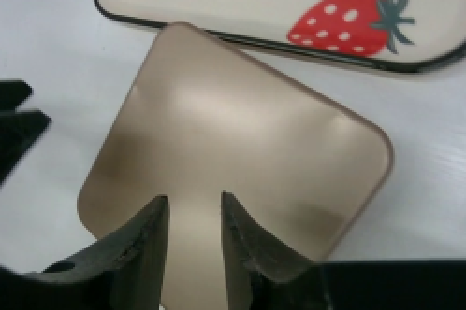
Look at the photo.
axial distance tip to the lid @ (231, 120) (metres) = 0.082
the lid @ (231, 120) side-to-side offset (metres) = right by 0.022
